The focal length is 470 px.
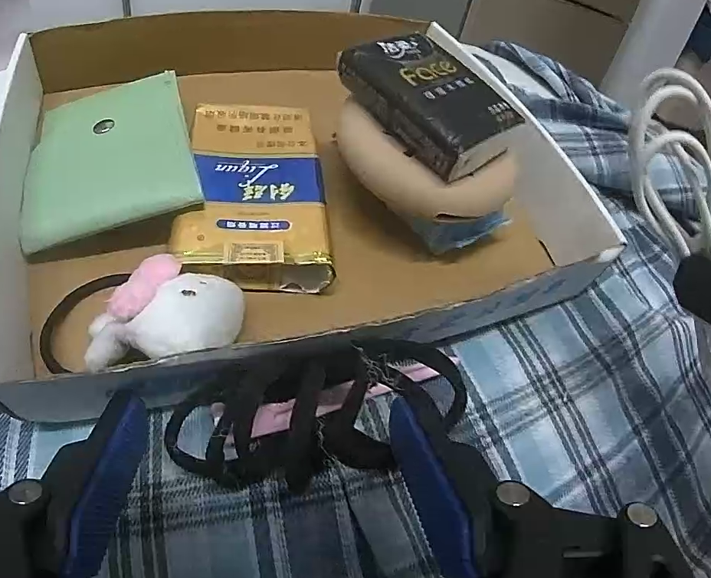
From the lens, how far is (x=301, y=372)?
12.4 centimetres

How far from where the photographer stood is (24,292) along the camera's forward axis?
0.131 metres

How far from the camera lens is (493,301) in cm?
15.7

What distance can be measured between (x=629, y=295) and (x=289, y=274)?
183 mm

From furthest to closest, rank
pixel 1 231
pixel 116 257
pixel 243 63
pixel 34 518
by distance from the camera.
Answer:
pixel 243 63, pixel 116 257, pixel 1 231, pixel 34 518

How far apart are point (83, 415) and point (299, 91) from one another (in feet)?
0.654

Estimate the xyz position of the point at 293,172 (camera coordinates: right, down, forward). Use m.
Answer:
(-0.023, -0.045, 0.177)

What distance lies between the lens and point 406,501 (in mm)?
137

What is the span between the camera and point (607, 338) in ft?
0.680

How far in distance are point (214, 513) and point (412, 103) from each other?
149 mm

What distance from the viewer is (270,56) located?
240mm

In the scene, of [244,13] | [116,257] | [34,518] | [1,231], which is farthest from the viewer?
[244,13]

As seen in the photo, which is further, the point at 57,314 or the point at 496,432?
the point at 496,432

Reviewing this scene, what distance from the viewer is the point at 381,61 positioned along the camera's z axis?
166 millimetres

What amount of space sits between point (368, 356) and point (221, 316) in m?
0.041

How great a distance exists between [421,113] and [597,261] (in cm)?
9.4

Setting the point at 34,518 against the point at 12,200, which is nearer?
the point at 34,518

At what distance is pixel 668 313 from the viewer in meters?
0.227

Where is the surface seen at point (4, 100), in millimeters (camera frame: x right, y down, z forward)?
(-130, -73, 132)

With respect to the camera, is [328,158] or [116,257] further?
[328,158]

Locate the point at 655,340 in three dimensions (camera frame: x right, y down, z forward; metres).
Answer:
(0.160, 0.027, 0.210)

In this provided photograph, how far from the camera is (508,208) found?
0.238m

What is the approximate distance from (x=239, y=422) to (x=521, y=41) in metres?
1.099
